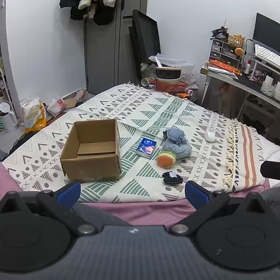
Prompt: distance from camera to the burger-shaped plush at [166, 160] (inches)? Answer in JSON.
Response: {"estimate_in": 20}

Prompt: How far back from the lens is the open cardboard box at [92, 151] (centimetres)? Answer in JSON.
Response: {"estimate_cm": 56}

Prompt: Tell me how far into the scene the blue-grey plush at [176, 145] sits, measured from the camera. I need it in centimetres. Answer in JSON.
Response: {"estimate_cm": 52}

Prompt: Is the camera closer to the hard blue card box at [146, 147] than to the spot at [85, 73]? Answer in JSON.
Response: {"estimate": true}

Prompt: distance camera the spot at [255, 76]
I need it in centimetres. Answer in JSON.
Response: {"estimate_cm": 81}

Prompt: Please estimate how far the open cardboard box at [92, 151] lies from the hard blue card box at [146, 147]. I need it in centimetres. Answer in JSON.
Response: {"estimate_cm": 20}

